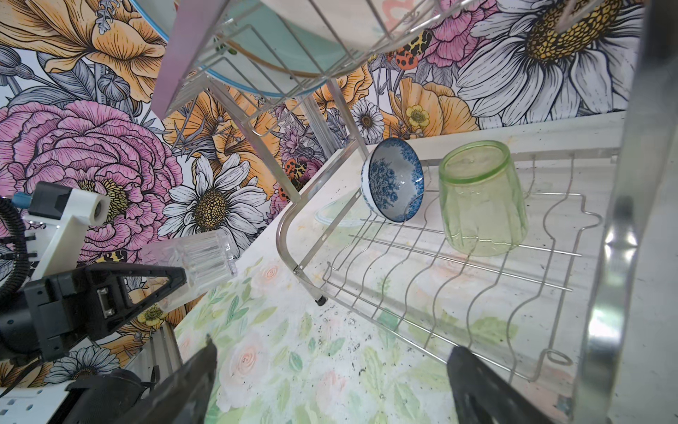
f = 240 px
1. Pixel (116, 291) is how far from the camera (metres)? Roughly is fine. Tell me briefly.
Looking through the camera, pixel (116, 291) is about 0.24 metres away.
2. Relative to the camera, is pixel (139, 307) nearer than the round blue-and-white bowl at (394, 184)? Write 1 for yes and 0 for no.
1
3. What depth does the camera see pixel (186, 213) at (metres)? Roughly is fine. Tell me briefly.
In camera coordinates, pixel (186, 213) has a depth of 0.64 metres.
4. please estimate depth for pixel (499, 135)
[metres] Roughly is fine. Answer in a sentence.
The distance between the camera and pixel (499, 135) comes out to 0.47 metres.
